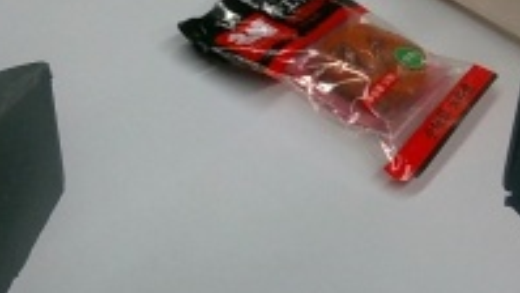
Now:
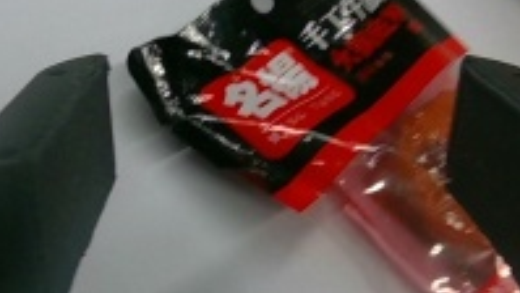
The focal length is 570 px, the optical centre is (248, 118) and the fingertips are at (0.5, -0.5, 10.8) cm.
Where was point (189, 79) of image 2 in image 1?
[210, 33]
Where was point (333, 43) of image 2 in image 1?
[286, 13]
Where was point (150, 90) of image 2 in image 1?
[194, 41]
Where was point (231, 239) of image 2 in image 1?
[238, 101]
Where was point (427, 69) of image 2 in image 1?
[338, 19]
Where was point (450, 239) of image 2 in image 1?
[353, 89]
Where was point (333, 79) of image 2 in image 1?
[286, 28]
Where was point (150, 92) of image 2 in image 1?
[194, 42]
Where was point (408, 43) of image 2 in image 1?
[330, 9]
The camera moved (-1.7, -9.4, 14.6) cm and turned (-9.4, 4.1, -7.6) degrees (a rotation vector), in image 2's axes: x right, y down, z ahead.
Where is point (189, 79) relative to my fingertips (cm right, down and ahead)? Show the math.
Same point in image 1: (210, 33)
Lens distortion: small
With the camera's turn undone = (210, 33) rotated by (9.4, -4.1, 7.6) degrees = (185, -74)
Disparity in y = -74 - 79 = -153 px
Pixels from centre = -74 - 118 = -192 px
Depth = (focal length * move down - pixels from centre * move ahead) / disparity = (570 * (-9.4) - (-192) * 14.6) / (-153) = (-5358 - (-2803.2)) / (-153) = -2554.8 / (-153) = 16.7 cm
Right of the camera = (x - centre x) * depth / focal length = (189 - 248) * 16.7 / 570 = -1.7 cm
Down from the camera = (y - centre y) * depth / focal length = (79 - 118) * 16.7 / 570 = -1.1 cm
From the fingertips = (right, down, depth) - fingertips = (-1.7, -1.1, 16.7) - (0.5, -0.5, 10.8) = (-2.2, -0.6, 5.9) cm
Between the fingers? no
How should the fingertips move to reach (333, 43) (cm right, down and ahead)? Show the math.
Same point in image 1: (286, 13)
Lens distortion: small
With the camera's turn undone = (286, 13) rotated by (9.4, -4.1, 7.6) degrees = (266, -83)
Disparity in y = -83 - 43 = -126 px
Pixels from centre = -83 - 118 = -201 px
Depth = (focal length * move down - pixels from centre * move ahead) / disparity = (570 * (-9.4) - (-201) * 14.6) / (-126) = (-5358 - (-2934.6)) / (-126) = -2423.4 / (-126) = 19.2 cm
Right of the camera = (x - centre x) * depth / focal length = (333 - 248) * 19.2 / 570 = 2.9 cm
Down from the camera = (y - centre y) * depth / focal length = (43 - 118) * 19.2 / 570 = -2.5 cm
From the fingertips = (right, down, depth) - fingertips = (2.9, -2.5, 19.2) - (0.5, -0.5, 10.8) = (2.4, -2.0, 8.4) cm
Between the fingers? no
